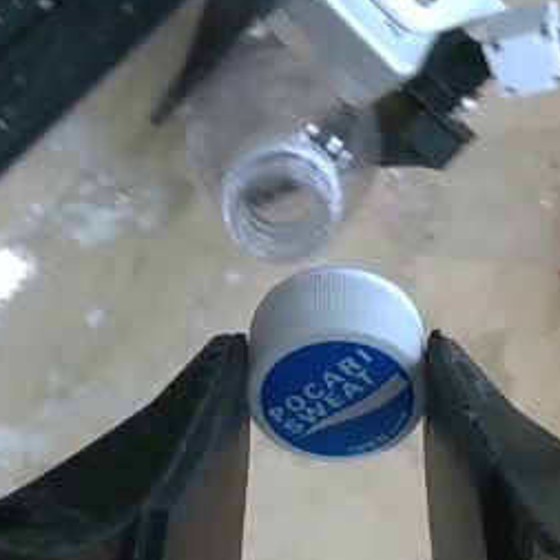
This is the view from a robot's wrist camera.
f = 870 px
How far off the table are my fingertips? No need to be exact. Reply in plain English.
The drop is 26cm.

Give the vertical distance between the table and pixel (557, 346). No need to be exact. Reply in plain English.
It's 0cm up.

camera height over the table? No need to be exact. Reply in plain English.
It's 38cm up.

